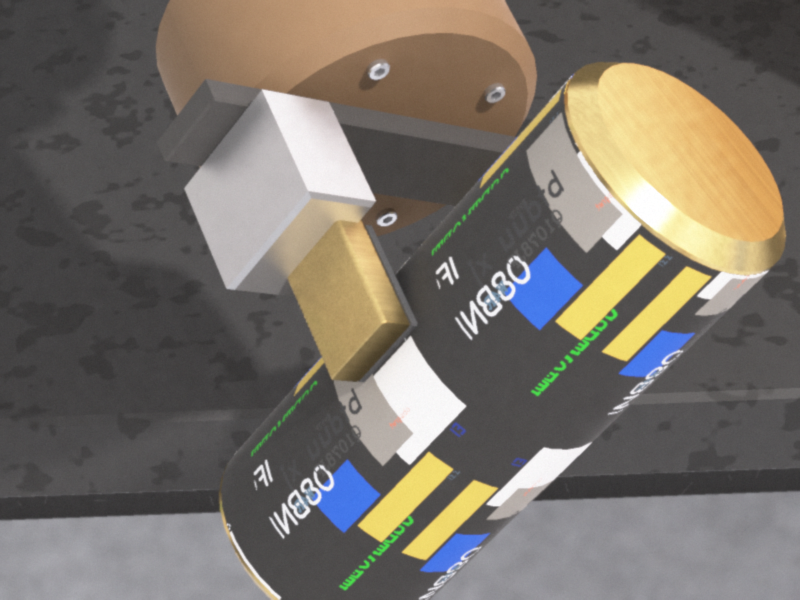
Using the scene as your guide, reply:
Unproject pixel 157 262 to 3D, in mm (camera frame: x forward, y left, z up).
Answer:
(703, 73, 11)

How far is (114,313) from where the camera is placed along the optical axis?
0.684m

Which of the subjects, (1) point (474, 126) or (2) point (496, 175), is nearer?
(2) point (496, 175)

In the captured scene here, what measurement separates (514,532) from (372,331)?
133.3 cm

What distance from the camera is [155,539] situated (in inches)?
70.55

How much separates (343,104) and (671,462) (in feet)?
0.649

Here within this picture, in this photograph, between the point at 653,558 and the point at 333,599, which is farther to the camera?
the point at 653,558

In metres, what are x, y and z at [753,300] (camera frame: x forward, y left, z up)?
(0.673, -0.101, 0.000)

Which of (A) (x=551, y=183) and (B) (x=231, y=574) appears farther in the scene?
(B) (x=231, y=574)

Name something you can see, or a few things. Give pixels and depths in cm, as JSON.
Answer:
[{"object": "can", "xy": [510, 341], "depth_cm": 45.0}]

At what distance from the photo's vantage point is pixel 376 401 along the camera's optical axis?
47.1 centimetres

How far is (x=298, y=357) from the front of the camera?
663 mm

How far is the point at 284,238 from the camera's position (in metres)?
0.468

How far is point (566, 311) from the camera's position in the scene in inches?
17.43

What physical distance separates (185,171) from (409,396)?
291 millimetres

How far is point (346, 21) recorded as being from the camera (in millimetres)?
486

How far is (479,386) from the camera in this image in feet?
1.498

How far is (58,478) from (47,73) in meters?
0.187
